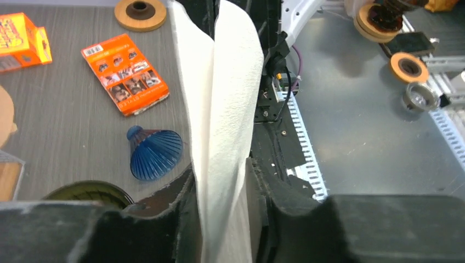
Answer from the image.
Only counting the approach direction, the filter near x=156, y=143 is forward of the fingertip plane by 16 cm.
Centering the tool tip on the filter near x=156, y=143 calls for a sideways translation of 13 cm to the left.
